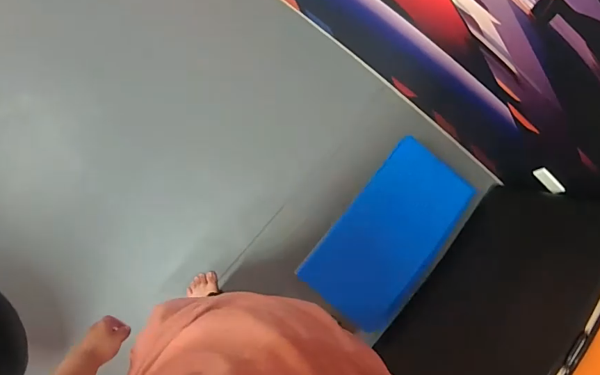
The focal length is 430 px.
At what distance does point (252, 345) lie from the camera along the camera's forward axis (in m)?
0.45

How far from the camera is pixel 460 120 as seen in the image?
1.45 m

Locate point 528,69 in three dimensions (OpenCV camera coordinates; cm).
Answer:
(62.9, -30.2, 101.8)

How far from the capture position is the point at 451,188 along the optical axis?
1559 mm

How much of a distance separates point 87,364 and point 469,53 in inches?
47.31

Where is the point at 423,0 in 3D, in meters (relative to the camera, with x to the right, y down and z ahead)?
(0.353, -0.515, 1.084)

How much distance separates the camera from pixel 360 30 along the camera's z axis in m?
1.47

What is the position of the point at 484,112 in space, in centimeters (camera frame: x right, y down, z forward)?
(61.3, -23.3, 130.9)

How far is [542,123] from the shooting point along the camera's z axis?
1.16 meters

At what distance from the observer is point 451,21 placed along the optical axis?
107.4 centimetres

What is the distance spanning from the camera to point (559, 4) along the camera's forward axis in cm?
76.2

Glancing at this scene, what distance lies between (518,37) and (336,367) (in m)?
0.93

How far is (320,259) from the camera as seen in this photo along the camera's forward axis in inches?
55.25

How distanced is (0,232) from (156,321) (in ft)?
3.91

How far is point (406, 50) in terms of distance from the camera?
133.6cm
